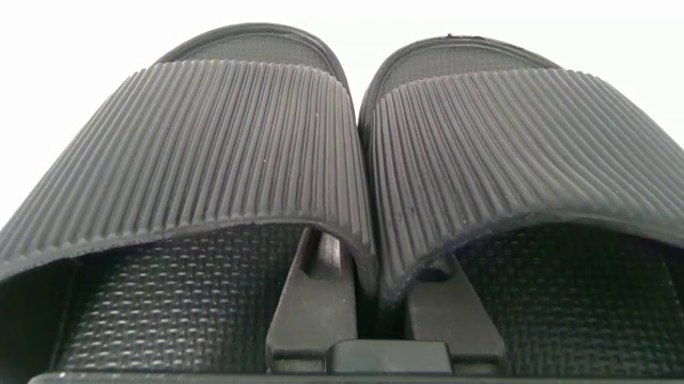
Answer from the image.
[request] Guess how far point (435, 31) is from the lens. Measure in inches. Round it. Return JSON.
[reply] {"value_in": 9}
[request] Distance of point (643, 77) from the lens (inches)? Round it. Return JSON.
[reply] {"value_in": 9}
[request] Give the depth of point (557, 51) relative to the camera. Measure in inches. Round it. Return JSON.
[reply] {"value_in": 9}
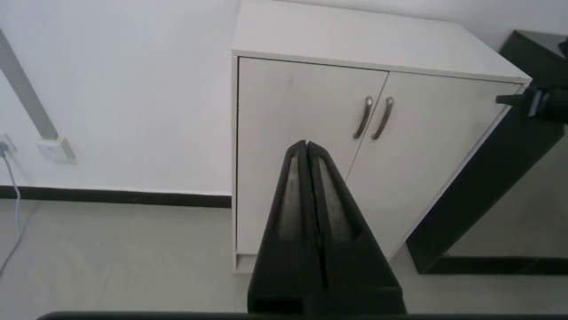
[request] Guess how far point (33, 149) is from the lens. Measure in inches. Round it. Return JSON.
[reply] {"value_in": 41}
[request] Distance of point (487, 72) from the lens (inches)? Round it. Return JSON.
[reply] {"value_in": 22}
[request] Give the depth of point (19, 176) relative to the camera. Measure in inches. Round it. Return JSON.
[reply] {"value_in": 44}
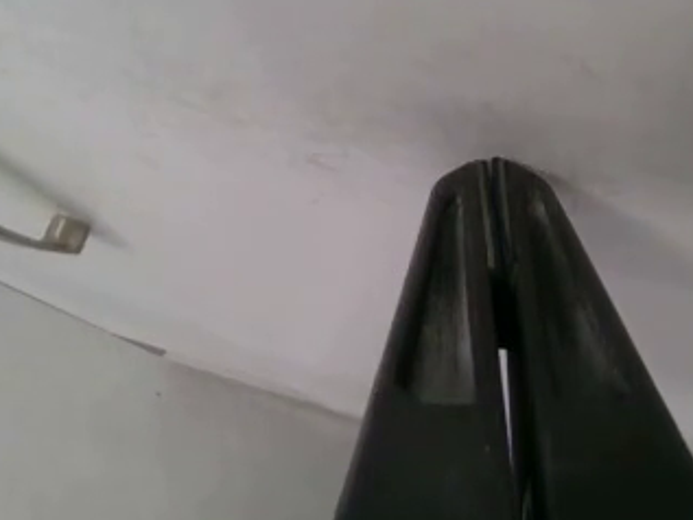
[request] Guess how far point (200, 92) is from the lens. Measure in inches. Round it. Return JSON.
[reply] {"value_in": 6}
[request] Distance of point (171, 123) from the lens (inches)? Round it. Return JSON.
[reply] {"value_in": 7}
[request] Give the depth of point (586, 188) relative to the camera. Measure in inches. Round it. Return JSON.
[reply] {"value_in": 5}
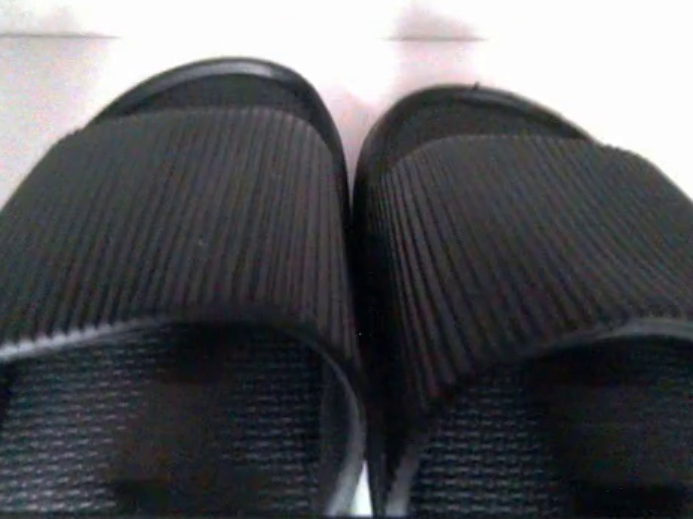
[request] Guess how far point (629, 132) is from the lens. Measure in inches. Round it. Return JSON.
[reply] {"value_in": 8}
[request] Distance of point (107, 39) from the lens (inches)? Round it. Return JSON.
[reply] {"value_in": 8}
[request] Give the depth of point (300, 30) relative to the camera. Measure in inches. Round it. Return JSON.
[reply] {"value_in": 8}
